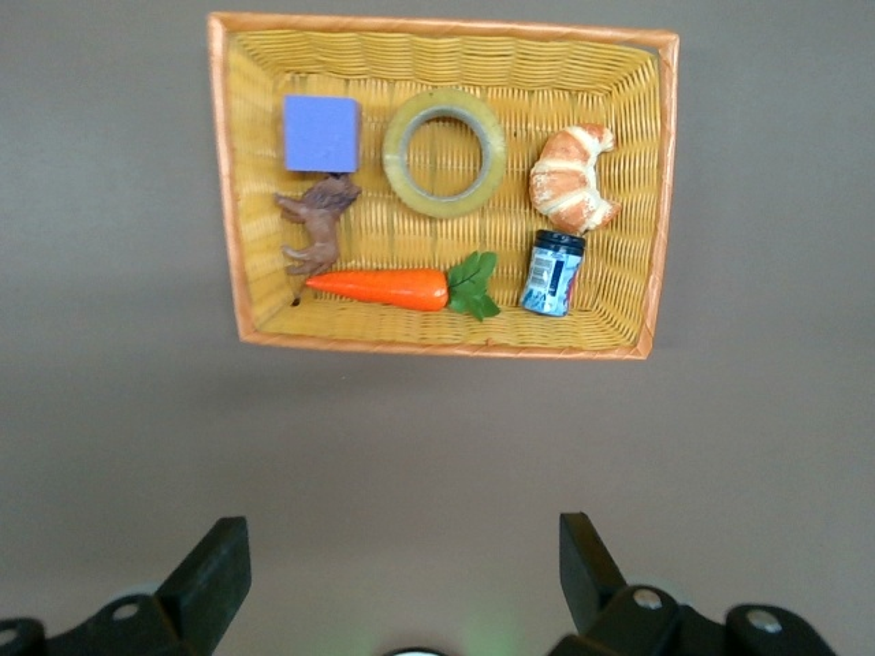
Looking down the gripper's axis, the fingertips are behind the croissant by 33.5 centimetres.
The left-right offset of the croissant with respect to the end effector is 12.6 centimetres right.
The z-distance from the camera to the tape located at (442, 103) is 46.3 centimetres.
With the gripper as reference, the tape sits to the right.
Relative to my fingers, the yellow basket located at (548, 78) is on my right.
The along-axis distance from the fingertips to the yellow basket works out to 35.1 centimetres.
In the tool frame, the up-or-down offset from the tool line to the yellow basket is 25.3 centimetres up.
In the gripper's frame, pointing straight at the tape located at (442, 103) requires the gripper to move up.
